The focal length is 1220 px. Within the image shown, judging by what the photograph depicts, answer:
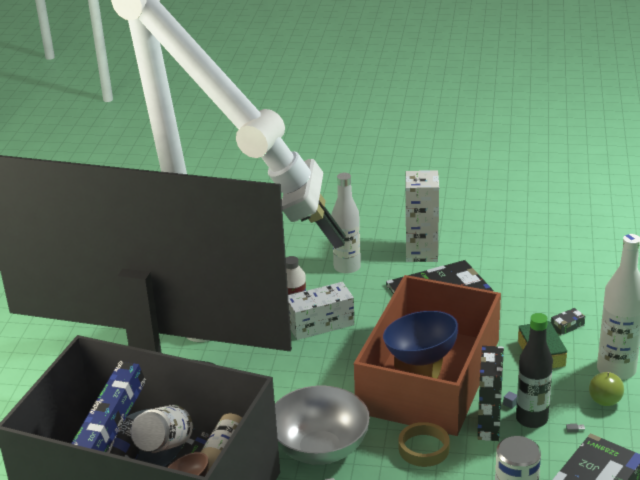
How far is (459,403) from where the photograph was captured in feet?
7.209

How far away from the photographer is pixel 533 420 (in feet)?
7.324

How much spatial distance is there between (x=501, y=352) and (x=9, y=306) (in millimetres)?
953

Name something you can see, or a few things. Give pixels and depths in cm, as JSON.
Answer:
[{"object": "monitor", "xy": [145, 252], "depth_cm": 220.5}, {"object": "box", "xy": [321, 310], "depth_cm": 247.6}]

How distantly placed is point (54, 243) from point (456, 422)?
2.658 feet

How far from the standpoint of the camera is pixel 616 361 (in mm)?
2325

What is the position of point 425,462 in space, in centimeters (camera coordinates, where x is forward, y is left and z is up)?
(216.3, -18.8, -39.6)

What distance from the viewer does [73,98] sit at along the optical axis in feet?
11.429

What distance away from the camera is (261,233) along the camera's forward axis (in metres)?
2.113

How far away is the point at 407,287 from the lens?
247.0 cm

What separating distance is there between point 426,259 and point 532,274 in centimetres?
23.5

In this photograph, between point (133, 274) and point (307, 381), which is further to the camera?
point (307, 381)

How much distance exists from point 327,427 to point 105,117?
144.7cm

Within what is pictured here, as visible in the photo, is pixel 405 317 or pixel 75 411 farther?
pixel 405 317

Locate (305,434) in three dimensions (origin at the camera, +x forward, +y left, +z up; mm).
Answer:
(2246, 27, -360)

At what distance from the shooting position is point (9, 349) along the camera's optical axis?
250.6 cm

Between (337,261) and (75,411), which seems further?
(337,261)

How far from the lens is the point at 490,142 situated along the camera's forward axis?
316.4 centimetres
